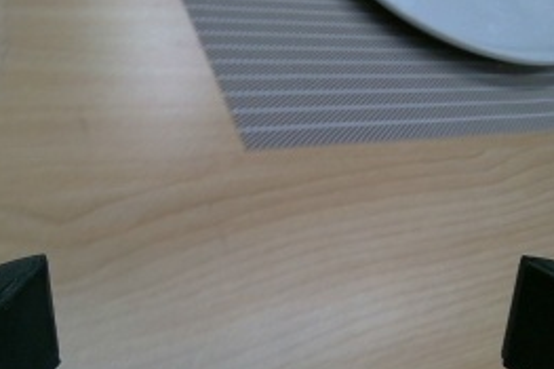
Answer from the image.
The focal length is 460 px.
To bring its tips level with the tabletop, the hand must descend 2 in.
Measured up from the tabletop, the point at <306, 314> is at 0 in.
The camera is 6 in above the tabletop.
